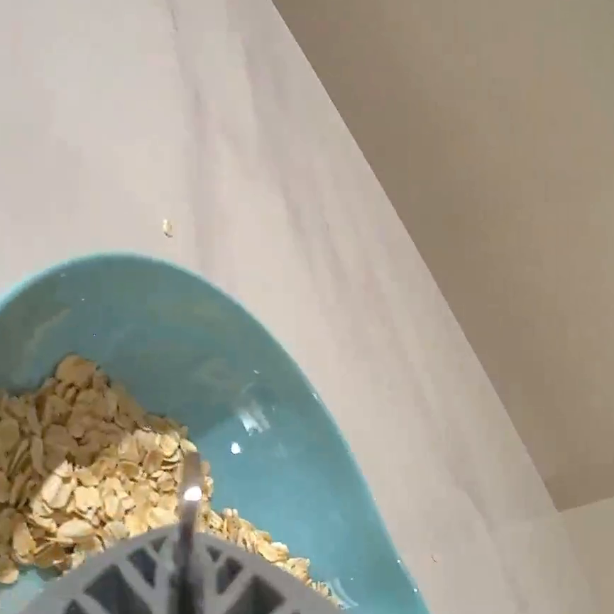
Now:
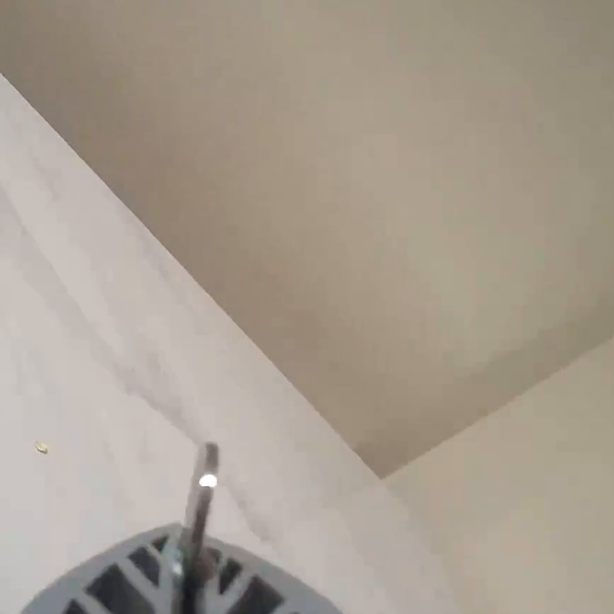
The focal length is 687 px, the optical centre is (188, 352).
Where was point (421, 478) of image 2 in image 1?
[594, 523]
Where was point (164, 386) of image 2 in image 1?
[470, 467]
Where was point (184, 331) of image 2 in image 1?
[468, 398]
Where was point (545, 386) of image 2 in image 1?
out of view
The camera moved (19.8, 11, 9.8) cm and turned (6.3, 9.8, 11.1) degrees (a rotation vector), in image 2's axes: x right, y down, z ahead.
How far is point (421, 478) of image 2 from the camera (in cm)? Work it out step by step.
In image 1: (594, 523)
Lens distortion: too large to triangulate
Estimated depth ≈ 130.2 cm
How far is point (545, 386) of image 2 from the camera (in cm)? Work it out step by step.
In image 1: out of view, so can't triangulate
Estimated depth ≈ 123.6 cm
